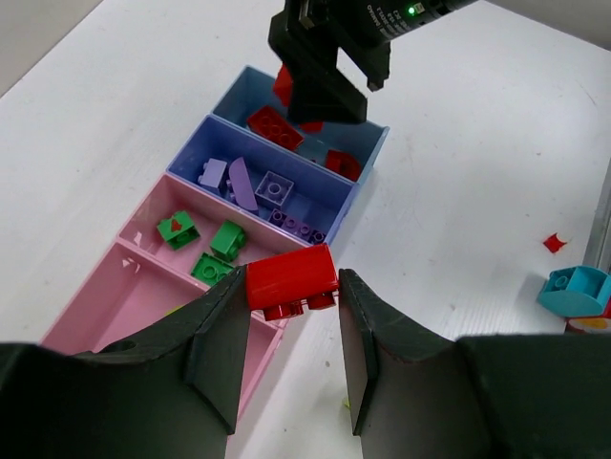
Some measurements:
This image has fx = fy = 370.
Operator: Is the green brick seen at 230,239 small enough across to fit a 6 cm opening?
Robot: yep
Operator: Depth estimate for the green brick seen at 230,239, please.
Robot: 36.5 cm
